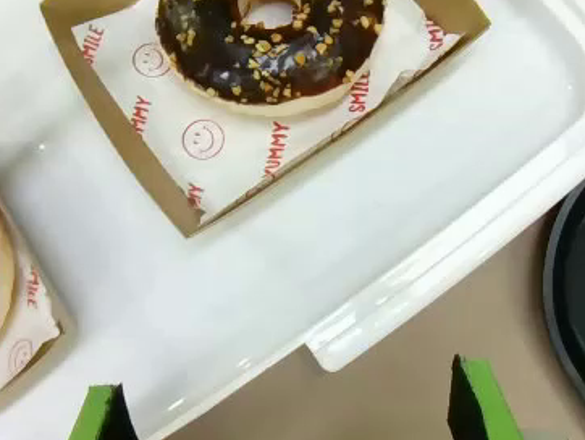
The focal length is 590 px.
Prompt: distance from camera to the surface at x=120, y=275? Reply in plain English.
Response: The range from the camera to the surface at x=120, y=275 is 24.5 cm.

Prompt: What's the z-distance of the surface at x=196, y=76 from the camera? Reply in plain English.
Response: The surface at x=196, y=76 has a depth from the camera of 21.8 cm.

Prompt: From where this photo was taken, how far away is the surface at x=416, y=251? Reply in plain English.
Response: Relative to the camera, the surface at x=416, y=251 sits at a depth of 21.7 cm.

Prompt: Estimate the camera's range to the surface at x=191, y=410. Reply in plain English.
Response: The range from the camera to the surface at x=191, y=410 is 22.5 cm.

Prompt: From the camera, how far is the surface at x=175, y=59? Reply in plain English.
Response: Measured from the camera, the surface at x=175, y=59 is 22.0 cm away.

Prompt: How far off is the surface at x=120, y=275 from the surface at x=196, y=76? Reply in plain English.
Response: The distance separating the surface at x=196, y=76 and the surface at x=120, y=275 is roughly 9.2 cm.

